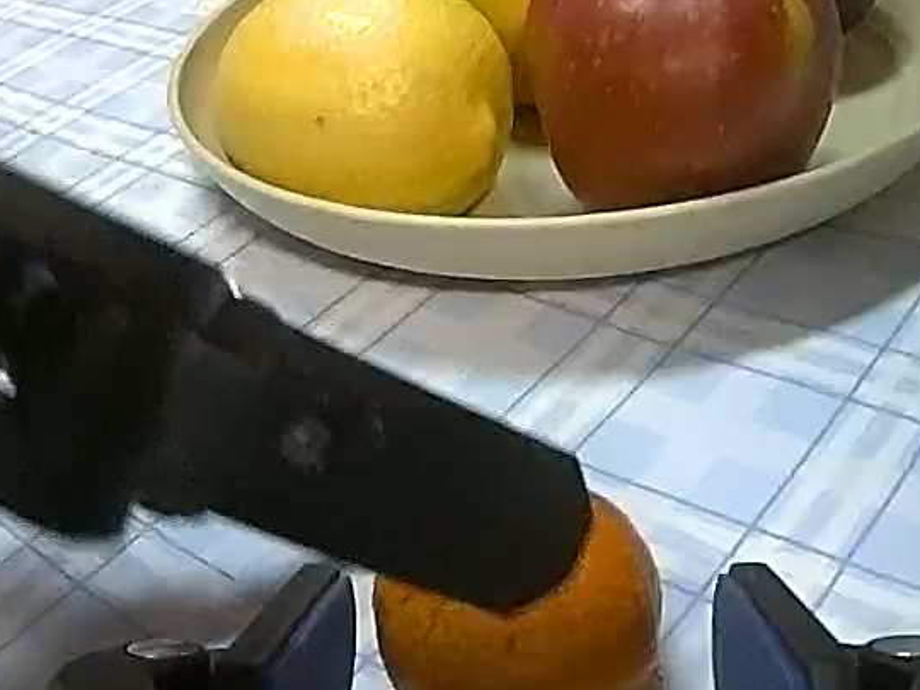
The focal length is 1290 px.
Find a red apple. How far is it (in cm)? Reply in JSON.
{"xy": [682, 33], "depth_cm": 22.4}
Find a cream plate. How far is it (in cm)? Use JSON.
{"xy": [919, 57], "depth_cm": 30.4}
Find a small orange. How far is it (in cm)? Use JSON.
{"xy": [530, 680], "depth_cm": 14.2}
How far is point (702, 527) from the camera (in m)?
0.191
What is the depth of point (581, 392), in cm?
22.4
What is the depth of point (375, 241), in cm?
24.2
